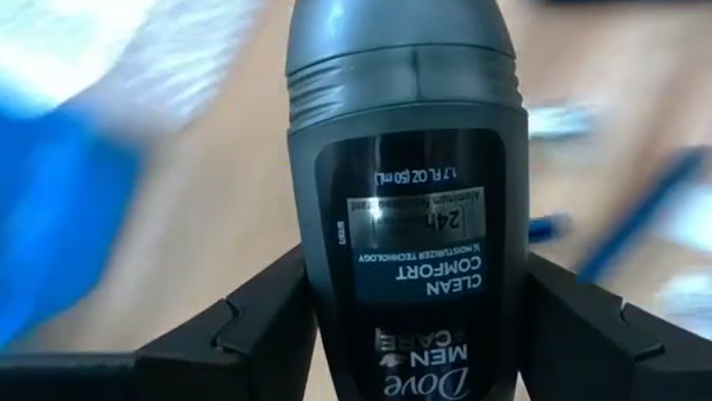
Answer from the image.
Operator: Which one is less deep in the scene, the grey deodorant located at [408, 148] or the spot at [0, 304]?
Robot: The grey deodorant located at [408, 148].
Operator: Who is nearer to the camera, the spot at [304, 50] or the spot at [611, 217]?
Robot: The spot at [304, 50].
Operator: Give me the range from the camera to the spot at [488, 331].
Robot: 0.081 m.
Operator: What's the depth to the spot at [589, 245]?
Robot: 0.206 m.
Operator: Depth reading at the spot at [490, 213]?
Robot: 0.078 m.
Operator: Please report the distance between the lens and the spot at [422, 57].
Robot: 0.075 m.
